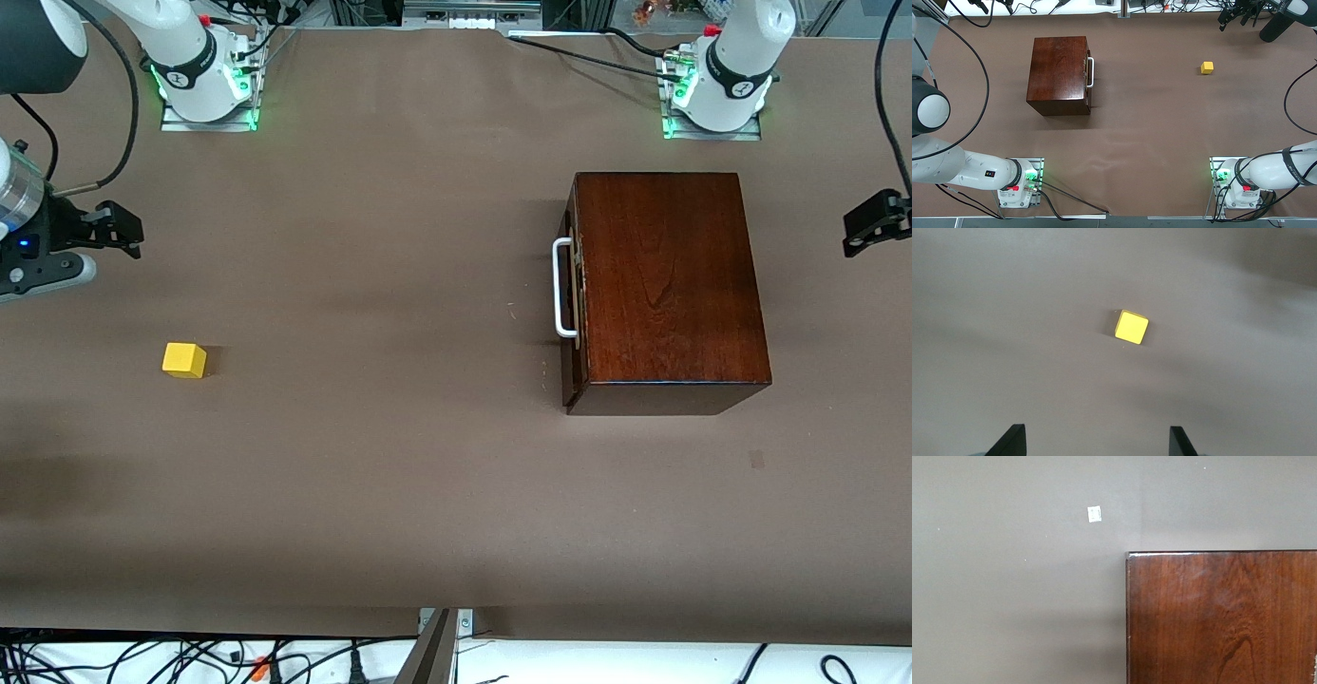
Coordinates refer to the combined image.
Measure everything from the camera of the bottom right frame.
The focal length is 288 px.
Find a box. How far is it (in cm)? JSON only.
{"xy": [1223, 656], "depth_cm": 38.8}
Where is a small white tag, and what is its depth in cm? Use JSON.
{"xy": [1094, 514], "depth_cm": 56.5}
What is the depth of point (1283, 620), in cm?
37.9
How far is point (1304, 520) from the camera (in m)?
0.56
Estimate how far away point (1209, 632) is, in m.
0.38
